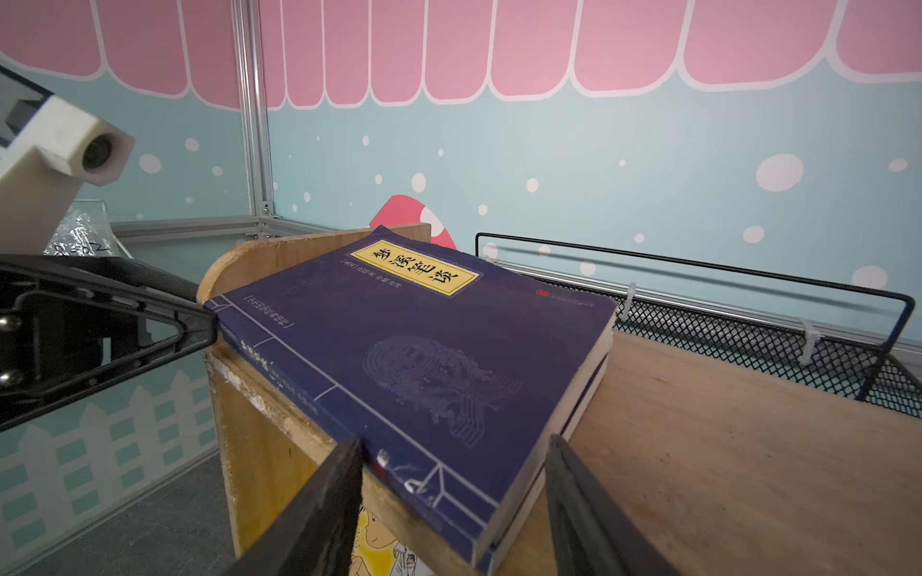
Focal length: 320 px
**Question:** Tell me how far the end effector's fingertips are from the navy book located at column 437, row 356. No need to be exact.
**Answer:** 4 centimeters

